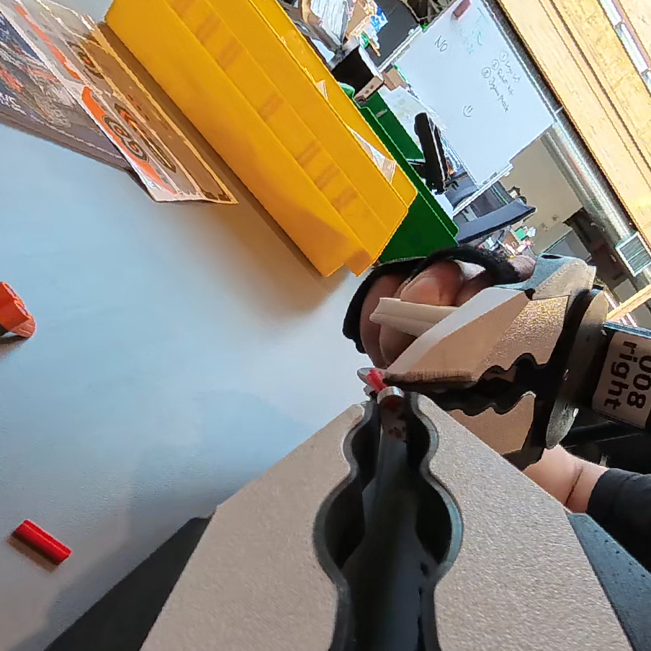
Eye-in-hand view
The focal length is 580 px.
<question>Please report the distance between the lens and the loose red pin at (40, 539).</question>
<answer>Depth: 6.7 inches.</answer>
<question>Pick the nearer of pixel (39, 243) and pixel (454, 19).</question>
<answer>Should be pixel (39, 243).</answer>
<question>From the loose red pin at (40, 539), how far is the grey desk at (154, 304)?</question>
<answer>Best guess: 6.4 inches.</answer>
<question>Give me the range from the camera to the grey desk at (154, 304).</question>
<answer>Its depth is about 12.4 inches.</answer>
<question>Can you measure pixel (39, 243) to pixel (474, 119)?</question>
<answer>About 153.1 inches, straight-line.</answer>
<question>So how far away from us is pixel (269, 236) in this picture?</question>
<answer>I'd estimate 21.1 inches.</answer>
